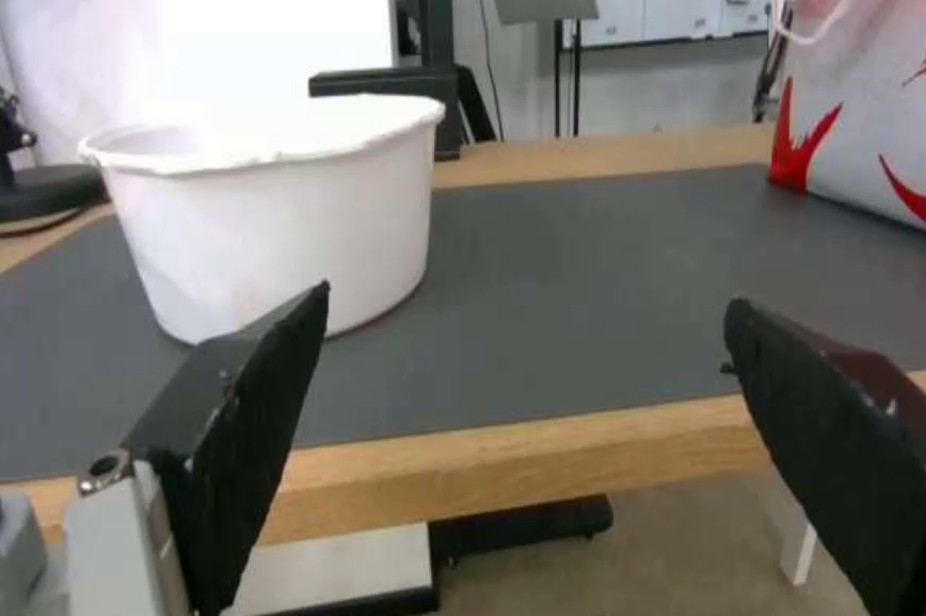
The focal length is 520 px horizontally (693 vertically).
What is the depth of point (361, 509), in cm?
24.2
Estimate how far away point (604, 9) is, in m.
2.774
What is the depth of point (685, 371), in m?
0.284
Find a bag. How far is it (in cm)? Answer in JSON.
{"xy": [912, 110], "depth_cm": 37.9}
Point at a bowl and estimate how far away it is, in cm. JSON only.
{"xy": [271, 206], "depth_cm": 27.4}
